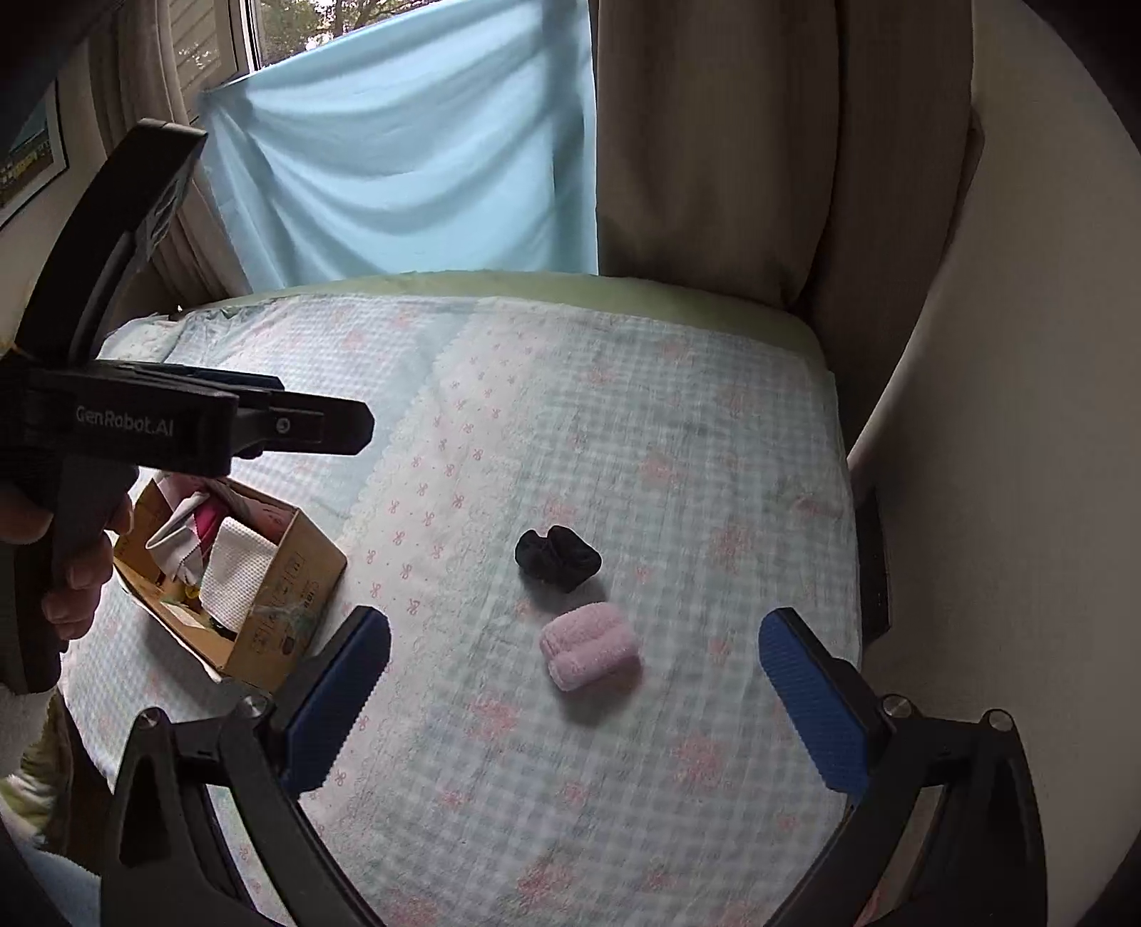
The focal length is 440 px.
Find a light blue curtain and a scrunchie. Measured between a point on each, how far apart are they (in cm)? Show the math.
Light blue curtain: at (399, 157), depth ≈ 74.1 cm
Scrunchie: at (558, 556), depth ≈ 35.5 cm
Difference in the image plane ≈ 91.2 cm
Depth difference = 74.1 - 35.5 = 38.6 cm
Distance = sqrt(difference in the image plane^2 + depth difference^2) = sqrt(91.2^2 + 38.6^2) = 99.0 cm
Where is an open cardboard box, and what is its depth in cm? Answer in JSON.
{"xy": [235, 577], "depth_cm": 34.2}
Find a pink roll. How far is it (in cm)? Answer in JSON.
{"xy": [588, 645], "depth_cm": 30.4}
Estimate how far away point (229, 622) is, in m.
0.330
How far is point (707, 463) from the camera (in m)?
0.448
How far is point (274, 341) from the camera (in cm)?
69.1
